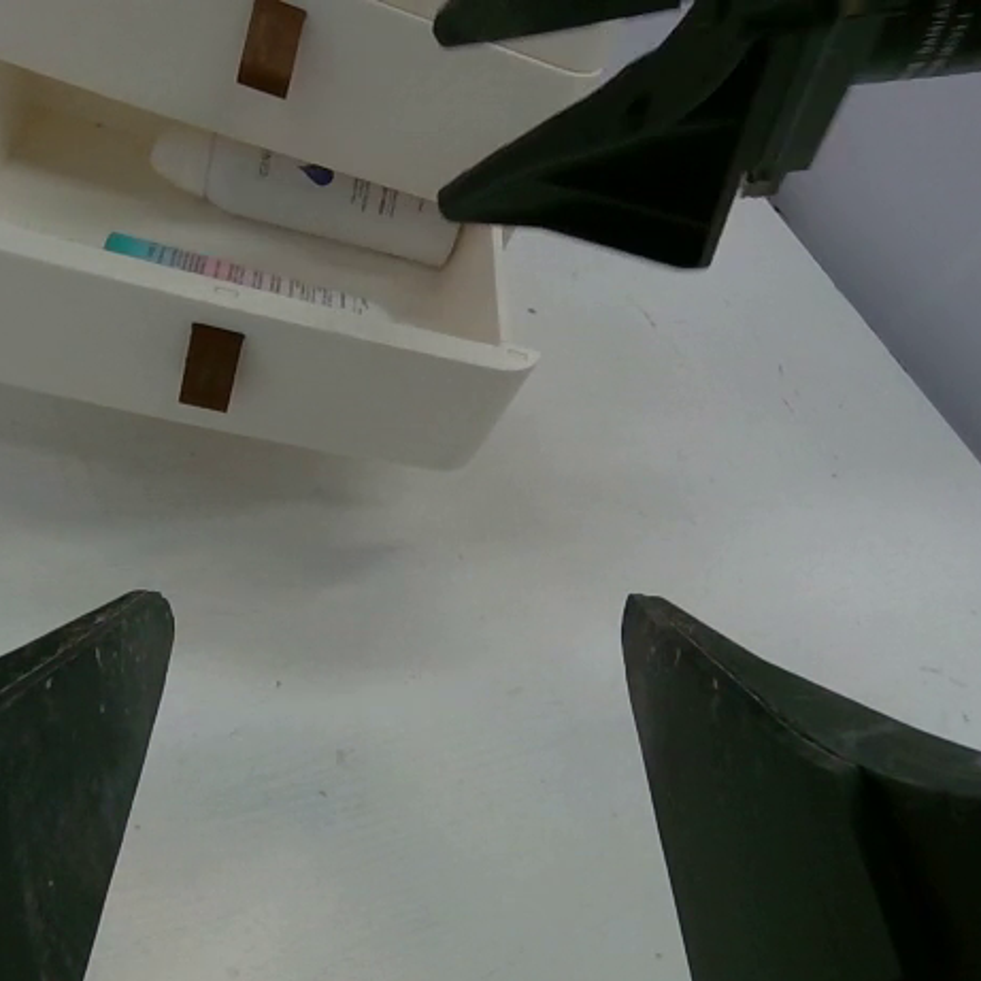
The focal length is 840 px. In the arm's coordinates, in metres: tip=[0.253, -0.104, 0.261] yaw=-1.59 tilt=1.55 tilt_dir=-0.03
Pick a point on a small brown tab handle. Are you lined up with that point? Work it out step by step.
Small brown tab handle: pixel (284, 32)
Where the gripper would land, going straight down: (196, 915)
Gap right in the picture ≈ -0.044 m, ignoring height (the point only appears right of the landing spot because of the viewpoint)
Gap up in the picture ≈ 0.265 m
Picture right, in the arm's axes = (cos(yaw), sin(yaw)) = (cos(-1.59), sin(-1.59)) = (-0.019, -1.000)
Picture up, in the arm's axes = (-sin(yaw), cos(yaw)) = (1.000, -0.019)
Move = gap right × picture right + gap up × picture up = -0.044 × (-0.019, -1.000) + 0.265 × (1.000, -0.019) = (0.266, 0.039) m
Target = tip + move = (0.253, -0.104) + (0.266, 0.039) = (0.519, -0.065) m
Length of the move = √(0.266² + 0.039²) = 0.269 m
Lined up (within 0.02 m)? 0.269 ≥ 0.02, so no
